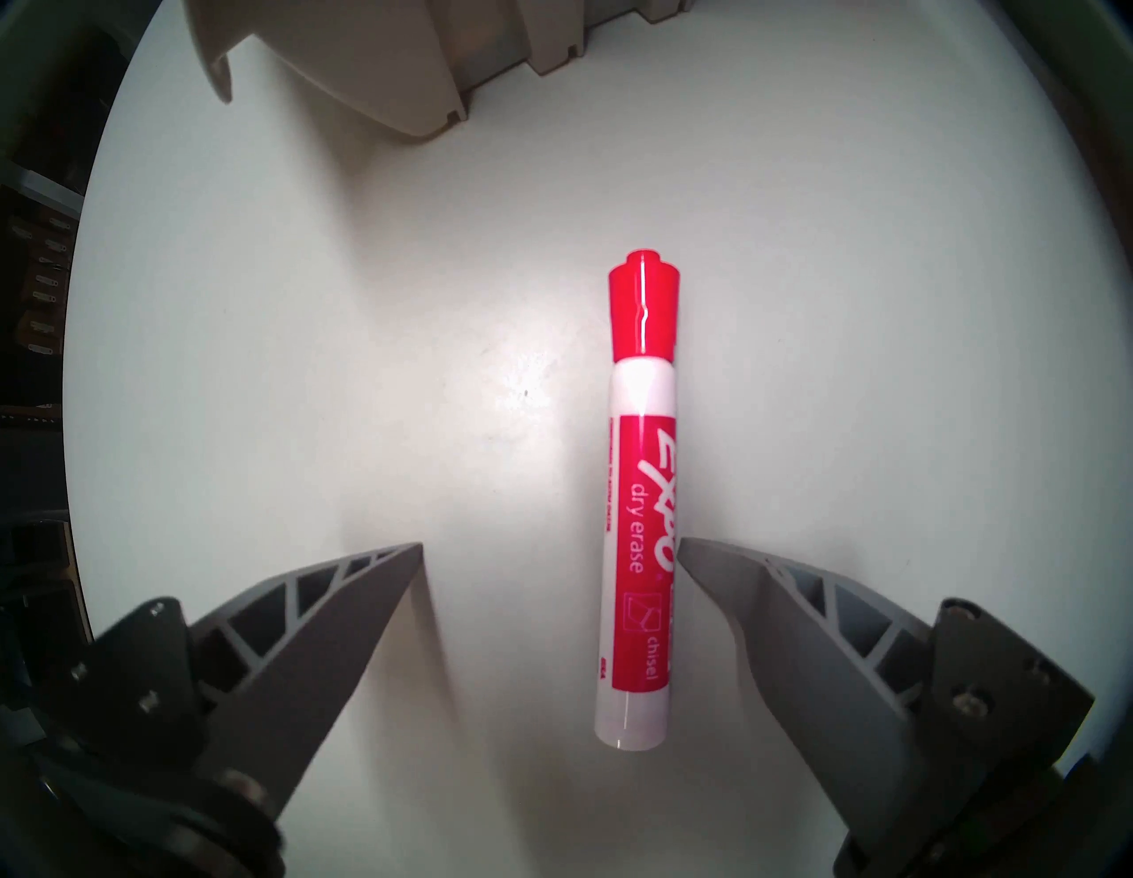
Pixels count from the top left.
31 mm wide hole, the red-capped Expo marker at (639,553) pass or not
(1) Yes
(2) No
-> (1)
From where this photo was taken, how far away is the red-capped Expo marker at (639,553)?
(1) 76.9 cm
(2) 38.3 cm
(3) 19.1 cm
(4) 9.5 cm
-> (4)
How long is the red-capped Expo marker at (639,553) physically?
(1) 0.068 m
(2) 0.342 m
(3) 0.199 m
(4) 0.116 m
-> (4)
